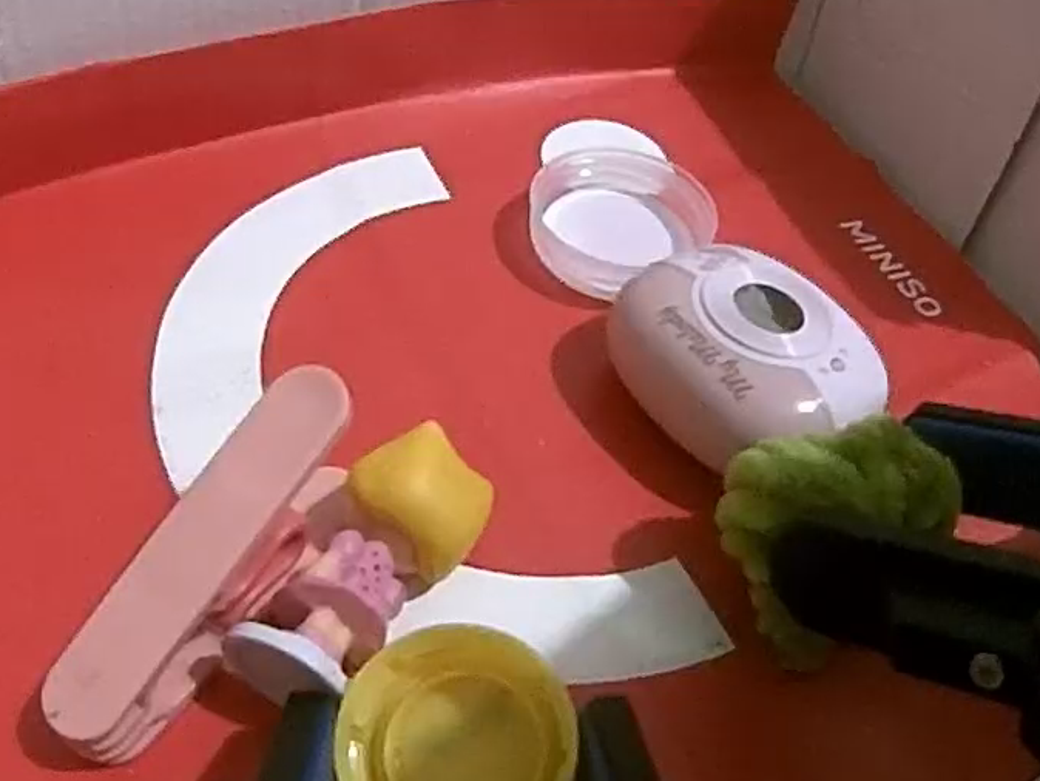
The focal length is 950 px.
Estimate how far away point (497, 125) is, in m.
0.22
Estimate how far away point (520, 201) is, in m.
0.21
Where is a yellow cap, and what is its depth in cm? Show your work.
Position in the image: (459, 726)
Opposite edges: (334, 744), (576, 744)
Size in pixels = 576 − 334 = 242 px
Real size ≈ 3.0 cm
Depth = focal length × real size / size in pixels = 950 × 3.0 / 242 = 11.8 cm
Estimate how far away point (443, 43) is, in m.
0.21
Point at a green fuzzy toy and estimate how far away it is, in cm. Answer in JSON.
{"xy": [871, 476], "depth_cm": 13.5}
